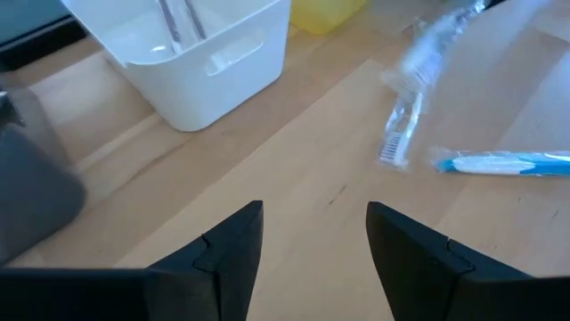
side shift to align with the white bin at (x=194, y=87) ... 7.7 cm left.
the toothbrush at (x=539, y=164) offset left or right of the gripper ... 18.4 cm right.
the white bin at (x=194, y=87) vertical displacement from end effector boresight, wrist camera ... 3.6 cm up.
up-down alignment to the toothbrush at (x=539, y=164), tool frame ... 2.0 cm down.
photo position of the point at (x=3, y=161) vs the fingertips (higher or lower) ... Higher.
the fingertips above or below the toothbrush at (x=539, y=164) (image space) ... Below.
